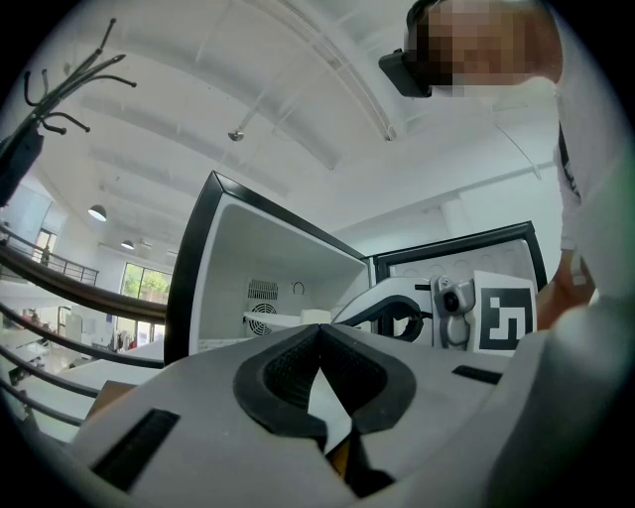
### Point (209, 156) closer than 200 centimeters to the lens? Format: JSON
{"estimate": false}

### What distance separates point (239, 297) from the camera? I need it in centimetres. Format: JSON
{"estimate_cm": 35}

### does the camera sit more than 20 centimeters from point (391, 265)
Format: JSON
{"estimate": true}

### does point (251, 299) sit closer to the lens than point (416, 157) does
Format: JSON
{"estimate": true}

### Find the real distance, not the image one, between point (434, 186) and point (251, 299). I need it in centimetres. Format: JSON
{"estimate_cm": 260}

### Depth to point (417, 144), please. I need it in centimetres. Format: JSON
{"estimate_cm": 202}

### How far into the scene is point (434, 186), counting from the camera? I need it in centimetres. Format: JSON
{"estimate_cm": 178}

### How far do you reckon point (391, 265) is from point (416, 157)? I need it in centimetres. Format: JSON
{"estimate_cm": 275}

